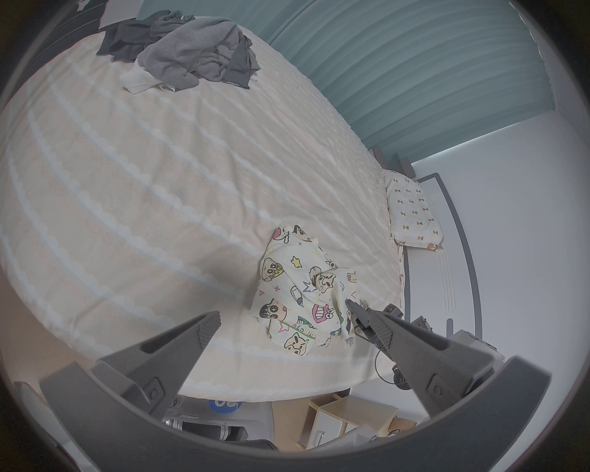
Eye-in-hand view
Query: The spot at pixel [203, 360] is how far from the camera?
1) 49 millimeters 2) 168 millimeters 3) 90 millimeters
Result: 2
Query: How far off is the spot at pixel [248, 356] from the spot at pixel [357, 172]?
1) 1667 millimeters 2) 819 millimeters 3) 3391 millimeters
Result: 2
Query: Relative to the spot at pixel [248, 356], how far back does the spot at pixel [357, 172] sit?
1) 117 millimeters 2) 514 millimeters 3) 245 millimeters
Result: 2
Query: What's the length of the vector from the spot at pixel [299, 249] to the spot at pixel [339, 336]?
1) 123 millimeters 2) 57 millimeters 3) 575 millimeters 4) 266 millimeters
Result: 4
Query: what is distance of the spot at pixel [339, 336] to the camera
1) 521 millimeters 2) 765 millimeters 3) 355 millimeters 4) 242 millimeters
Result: 3
